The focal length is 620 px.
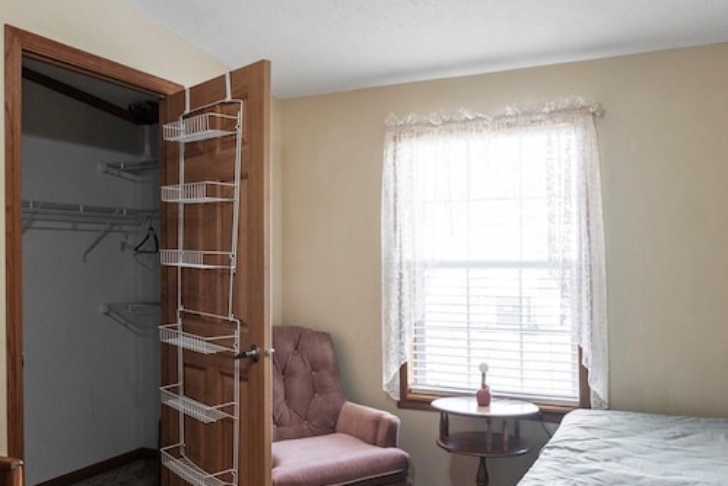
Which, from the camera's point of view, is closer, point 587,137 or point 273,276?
point 587,137

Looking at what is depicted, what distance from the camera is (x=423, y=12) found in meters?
2.72

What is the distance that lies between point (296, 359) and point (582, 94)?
2.13 meters

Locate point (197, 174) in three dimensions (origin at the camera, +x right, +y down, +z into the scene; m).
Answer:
(-0.76, -0.31, 2.87)

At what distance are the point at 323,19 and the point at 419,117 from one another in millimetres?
924

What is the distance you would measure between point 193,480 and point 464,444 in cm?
131

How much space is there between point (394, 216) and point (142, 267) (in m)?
1.94

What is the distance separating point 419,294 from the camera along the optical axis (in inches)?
138

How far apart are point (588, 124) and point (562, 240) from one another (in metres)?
0.60

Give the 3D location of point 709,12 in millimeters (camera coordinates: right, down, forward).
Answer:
(1467, -976, 2616)

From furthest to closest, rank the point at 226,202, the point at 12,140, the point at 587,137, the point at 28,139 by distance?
1. the point at 28,139
2. the point at 587,137
3. the point at 226,202
4. the point at 12,140

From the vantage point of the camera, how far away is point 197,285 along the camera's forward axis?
9.40 feet

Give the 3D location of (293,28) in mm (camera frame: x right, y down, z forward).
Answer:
(-326, -1002, 2950)

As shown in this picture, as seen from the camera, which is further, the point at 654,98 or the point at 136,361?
the point at 136,361

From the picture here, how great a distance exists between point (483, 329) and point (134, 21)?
230 centimetres

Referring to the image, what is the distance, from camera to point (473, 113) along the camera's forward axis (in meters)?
3.42

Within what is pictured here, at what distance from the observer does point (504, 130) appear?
333 centimetres

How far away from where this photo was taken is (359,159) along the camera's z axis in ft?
12.3

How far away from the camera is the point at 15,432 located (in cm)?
220

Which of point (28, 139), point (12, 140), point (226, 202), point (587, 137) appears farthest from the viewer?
point (28, 139)

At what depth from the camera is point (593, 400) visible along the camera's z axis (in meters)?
3.07

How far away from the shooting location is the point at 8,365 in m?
2.18

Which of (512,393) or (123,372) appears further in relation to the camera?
(123,372)
